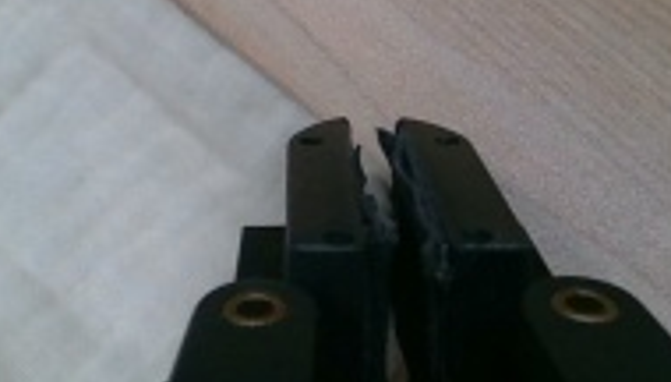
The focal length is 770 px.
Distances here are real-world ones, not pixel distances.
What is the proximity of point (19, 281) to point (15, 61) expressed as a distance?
0.037 metres

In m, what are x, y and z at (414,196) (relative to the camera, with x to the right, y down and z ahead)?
(0.009, 0.000, 0.086)

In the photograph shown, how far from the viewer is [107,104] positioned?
0.123 metres

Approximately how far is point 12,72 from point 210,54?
1.32 inches

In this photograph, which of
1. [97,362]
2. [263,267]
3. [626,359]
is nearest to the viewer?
[626,359]

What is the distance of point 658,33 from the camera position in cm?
12.6

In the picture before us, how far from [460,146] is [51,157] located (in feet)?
0.219

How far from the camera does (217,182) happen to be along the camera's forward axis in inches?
4.70

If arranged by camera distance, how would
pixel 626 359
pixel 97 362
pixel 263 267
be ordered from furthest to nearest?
pixel 97 362
pixel 263 267
pixel 626 359

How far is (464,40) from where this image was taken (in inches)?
4.96

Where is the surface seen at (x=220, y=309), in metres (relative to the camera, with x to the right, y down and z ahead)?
(-0.011, 0.011, 0.071)

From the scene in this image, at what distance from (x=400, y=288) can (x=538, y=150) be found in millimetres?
43

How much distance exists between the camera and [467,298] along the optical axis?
76 millimetres

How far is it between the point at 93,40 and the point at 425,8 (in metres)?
0.056

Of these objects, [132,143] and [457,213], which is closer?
[457,213]

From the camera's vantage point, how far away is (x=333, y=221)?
0.080m

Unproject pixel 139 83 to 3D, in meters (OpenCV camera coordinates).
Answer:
(-0.032, -0.018, 0.124)

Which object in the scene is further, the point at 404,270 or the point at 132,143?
the point at 132,143

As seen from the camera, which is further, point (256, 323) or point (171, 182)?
point (171, 182)

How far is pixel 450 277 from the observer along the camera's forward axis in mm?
76

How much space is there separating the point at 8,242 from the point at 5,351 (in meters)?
0.016

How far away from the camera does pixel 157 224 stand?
0.118 metres

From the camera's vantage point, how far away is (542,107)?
0.122m
